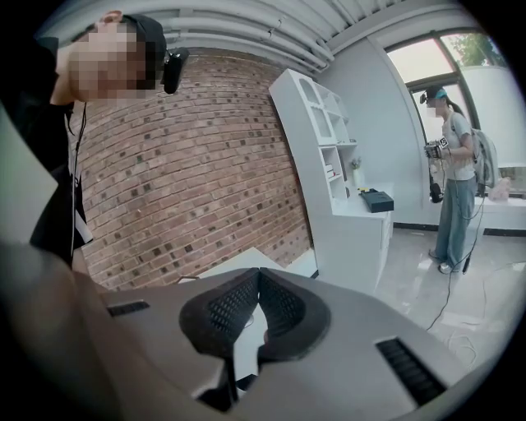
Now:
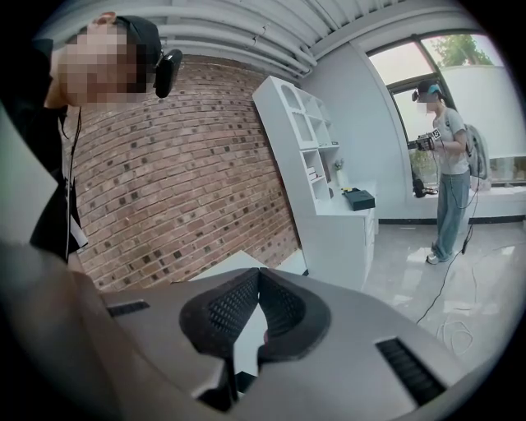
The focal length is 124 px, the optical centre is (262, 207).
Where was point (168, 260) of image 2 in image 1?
[179, 253]
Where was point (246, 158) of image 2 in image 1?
[261, 152]
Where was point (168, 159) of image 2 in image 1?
[182, 152]
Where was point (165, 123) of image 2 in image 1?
[180, 115]
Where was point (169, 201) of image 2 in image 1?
[182, 194]
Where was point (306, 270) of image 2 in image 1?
[317, 271]
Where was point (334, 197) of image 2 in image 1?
[351, 197]
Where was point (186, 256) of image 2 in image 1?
[198, 251]
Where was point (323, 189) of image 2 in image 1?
[340, 188]
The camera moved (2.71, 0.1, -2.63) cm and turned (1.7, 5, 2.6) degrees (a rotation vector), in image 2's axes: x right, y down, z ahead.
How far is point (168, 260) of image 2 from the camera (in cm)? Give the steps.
Match in image 1: (179, 253)
Lens distortion: too large to triangulate
Estimated depth ~ 60.0 cm
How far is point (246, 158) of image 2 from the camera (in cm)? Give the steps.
Match in image 1: (261, 152)
Lens distortion: small
Corrected for the turn = (261, 152) rotated by (-1.7, -5, -2.6) degrees = (248, 156)
Disparity in x = 248 - 246 = 2 px, too small to triangulate
Estimated depth ~ 92.7 cm
